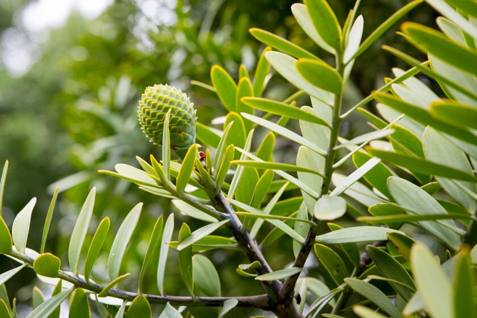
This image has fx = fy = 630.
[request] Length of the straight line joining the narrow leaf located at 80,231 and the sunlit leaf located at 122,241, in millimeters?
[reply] ~21 mm
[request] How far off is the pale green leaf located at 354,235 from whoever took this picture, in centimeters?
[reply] Somewhere near 26.0 cm.
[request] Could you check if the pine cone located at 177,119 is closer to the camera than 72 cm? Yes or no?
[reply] Yes.
